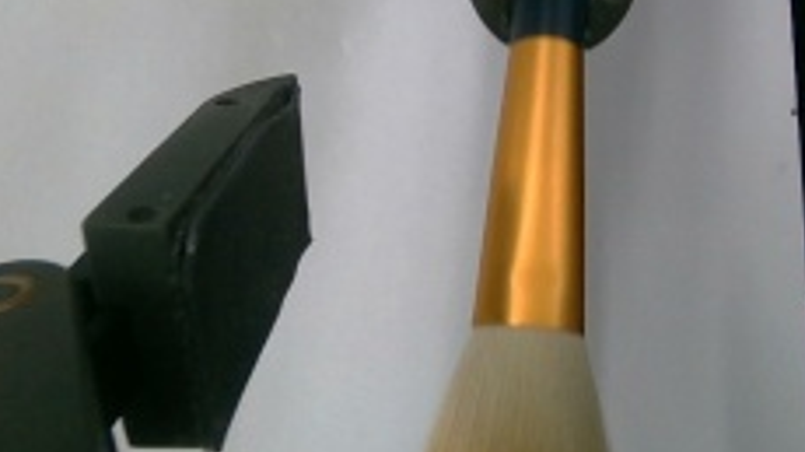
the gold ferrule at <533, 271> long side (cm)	4
